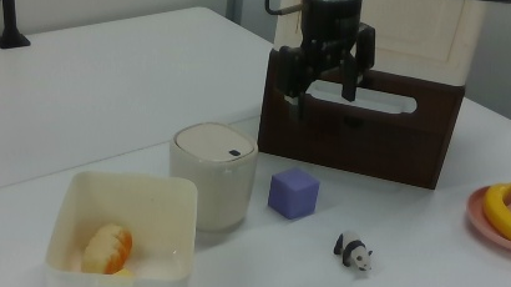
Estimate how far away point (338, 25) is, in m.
0.930
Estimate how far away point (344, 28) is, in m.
0.934
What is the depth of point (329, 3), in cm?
93.4
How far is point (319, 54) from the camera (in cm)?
96.9
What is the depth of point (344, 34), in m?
0.939
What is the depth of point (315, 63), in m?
0.974
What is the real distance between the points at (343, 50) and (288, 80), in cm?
8.4
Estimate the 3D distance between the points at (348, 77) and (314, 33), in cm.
12.1
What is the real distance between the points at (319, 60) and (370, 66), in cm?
9.8
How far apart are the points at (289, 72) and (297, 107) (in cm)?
6.3
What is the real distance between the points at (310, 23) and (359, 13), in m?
0.061
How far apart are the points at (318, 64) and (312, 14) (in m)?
0.067
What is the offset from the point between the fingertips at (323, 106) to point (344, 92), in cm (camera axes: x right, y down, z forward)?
3.2, -2.1, 1.9
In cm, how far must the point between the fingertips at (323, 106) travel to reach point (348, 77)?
5.2
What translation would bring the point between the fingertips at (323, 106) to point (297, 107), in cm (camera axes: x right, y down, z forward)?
-4.0, 0.6, -3.7
